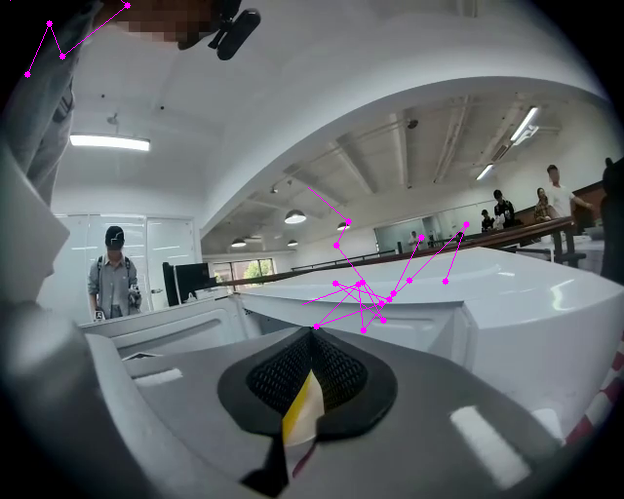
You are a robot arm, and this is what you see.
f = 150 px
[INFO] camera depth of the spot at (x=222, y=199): 2.0 meters
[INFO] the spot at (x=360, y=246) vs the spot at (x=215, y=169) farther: the spot at (x=360, y=246)
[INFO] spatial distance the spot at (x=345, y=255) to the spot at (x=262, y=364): 4.7 meters
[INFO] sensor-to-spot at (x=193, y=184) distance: 2.4 meters
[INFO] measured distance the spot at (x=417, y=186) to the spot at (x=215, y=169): 5.6 meters
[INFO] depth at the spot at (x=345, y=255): 4.7 meters
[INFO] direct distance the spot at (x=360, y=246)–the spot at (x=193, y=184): 4.7 meters
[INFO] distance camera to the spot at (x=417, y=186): 4.1 meters
